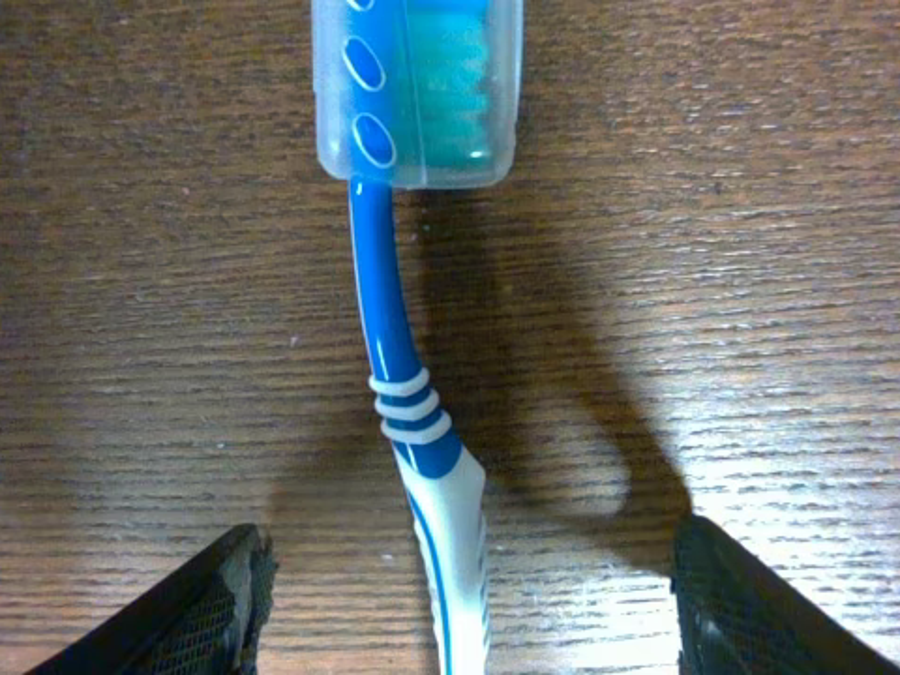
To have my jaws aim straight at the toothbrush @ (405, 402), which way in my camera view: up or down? Up
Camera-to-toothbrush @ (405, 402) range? Approx. 0.083 m
